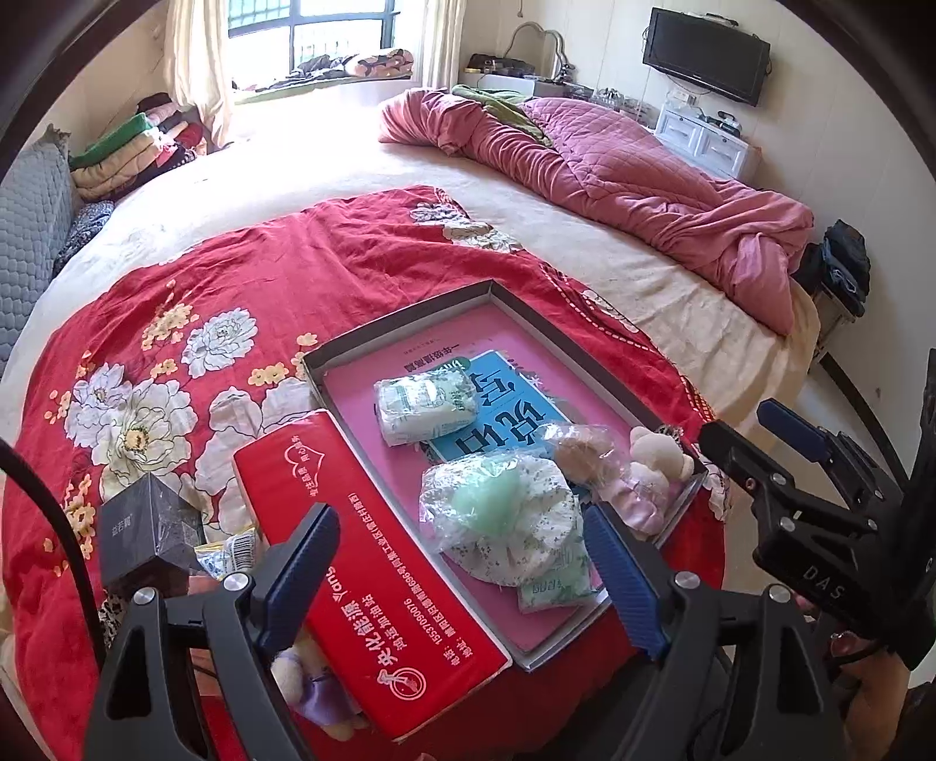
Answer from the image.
**Question:** Which statement about distance from the camera is false: the bagged tan sponge at <580, 451> is nearer or the purple dress at <316, 685> is nearer?
**Answer:** the bagged tan sponge is nearer

**Question:** Under the convention that brightness falls off with distance from the lens in a depth image, which object shows up more dimly, the blue book at <509, 410> or the purple dress at <316, 685>?
**Answer:** the blue book

**Question:** If you tore the picture into two strips with a vertical tear separating the blue book at <509, 410> from the cream plush bear at <650, 475>, which strip would the blue book at <509, 410> be on, the left or right strip?
**Answer:** left

**Question:** If a divider were set up midway between the white-green tissue pack at <425, 410> and the cream plush bear at <650, 475>, which compartment would the white-green tissue pack at <425, 410> end up in, from the camera's view: left or right?
**Answer:** left

**Question:** From the viewpoint of someone looking out from the camera, is the purple dress at <316, 685> on their right or left?
**Answer:** left

**Question:** Sliding the bagged tan sponge at <580, 451> straight sideways in the image until it meets the white-green tissue pack at <425, 410>, which direction would it travel: left or right?
**Answer:** left

